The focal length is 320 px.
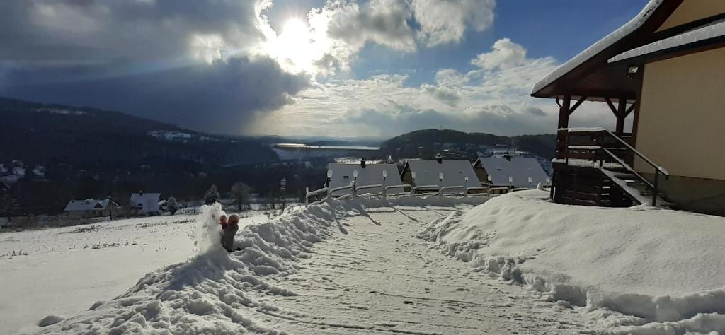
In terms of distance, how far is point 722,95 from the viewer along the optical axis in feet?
21.4

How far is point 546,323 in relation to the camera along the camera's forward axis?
12.8 ft

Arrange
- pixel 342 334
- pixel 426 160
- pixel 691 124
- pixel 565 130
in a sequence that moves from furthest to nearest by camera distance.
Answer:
pixel 426 160
pixel 565 130
pixel 691 124
pixel 342 334

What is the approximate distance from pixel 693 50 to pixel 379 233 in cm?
790

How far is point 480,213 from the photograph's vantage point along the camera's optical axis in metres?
8.78

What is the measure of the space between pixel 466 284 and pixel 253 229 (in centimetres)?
431

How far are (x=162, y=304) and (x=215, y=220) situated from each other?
1.86 metres

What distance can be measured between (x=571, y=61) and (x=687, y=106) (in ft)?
10.6

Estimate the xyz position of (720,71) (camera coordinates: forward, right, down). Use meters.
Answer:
(6.61, 7.39, -1.98)

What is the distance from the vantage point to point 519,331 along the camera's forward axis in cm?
372

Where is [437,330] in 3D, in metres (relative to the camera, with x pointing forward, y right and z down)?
(3.65, 0.86, 1.86)

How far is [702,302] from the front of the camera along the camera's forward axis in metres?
3.63

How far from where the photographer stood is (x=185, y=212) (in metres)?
58.4

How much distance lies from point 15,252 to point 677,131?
79.9 ft

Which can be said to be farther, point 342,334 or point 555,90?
point 555,90

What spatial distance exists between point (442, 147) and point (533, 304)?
5699 cm

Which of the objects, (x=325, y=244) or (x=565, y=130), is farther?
(x=565, y=130)

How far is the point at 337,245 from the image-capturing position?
24.9 ft

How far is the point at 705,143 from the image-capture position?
680cm

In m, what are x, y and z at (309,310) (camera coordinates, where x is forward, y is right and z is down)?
(4.09, -0.67, 1.83)

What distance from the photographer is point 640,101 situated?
8242mm

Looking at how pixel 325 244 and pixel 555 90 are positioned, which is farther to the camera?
pixel 555 90

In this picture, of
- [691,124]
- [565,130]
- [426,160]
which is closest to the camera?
[691,124]
